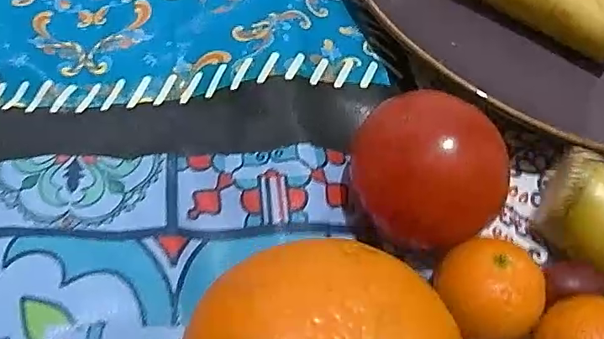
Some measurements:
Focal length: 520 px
Question: Because of the tomato at (x=430, y=161), which side of the frame is the safe lane, right or left?
(a) left (b) right
Answer: a

Question: Which half of the photo, left or right, would you crop off to keep the tomato at (x=430, y=161)?
(a) right (b) left
Answer: b

